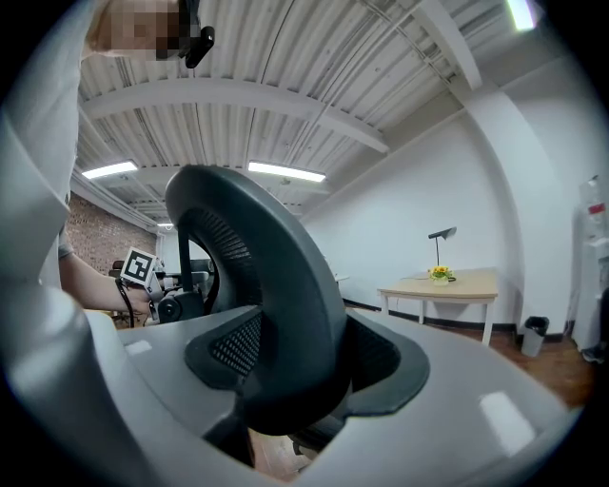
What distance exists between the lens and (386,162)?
200.2 centimetres

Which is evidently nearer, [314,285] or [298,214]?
[314,285]

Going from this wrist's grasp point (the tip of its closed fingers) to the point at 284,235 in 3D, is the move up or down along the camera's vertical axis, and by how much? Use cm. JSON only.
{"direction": "up", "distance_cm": 5.6}

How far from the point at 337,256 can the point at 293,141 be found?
2.485 metres

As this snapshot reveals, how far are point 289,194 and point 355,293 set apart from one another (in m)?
2.955

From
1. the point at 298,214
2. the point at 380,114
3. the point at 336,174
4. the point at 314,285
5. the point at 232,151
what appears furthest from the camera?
the point at 298,214

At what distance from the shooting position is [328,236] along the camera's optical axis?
3560mm

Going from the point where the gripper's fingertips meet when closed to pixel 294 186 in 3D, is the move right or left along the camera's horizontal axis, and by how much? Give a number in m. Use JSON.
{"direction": "left", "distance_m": 0.250}

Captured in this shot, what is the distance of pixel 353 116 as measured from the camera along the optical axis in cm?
155.5

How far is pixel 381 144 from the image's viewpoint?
68.74 inches

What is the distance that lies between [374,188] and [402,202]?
58.1cm

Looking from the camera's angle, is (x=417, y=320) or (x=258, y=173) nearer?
(x=417, y=320)

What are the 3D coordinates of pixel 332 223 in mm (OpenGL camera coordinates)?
(608, 393, -3390)

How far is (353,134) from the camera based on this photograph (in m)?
1.592

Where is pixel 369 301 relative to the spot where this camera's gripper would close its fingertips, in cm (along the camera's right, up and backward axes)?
(116.3, -110.4, -231.4)

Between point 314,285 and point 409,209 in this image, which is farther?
point 409,209

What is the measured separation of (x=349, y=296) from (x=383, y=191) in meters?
2.180

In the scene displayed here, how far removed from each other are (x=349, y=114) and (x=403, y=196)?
4.500 ft

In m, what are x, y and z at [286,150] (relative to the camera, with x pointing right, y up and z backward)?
(-0.335, 1.475, -2.163)

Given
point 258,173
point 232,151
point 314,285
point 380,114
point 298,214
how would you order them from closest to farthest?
point 314,285 → point 380,114 → point 232,151 → point 258,173 → point 298,214

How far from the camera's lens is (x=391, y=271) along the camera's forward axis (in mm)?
2056

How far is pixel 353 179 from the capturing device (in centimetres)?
257.7

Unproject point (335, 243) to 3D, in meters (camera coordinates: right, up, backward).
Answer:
(0.665, -0.106, -3.338)

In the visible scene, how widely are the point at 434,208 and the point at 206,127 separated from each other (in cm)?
315.9

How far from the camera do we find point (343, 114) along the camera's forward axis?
4.831ft

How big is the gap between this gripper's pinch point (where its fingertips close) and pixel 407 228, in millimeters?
2246

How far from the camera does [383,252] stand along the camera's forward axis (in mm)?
2194
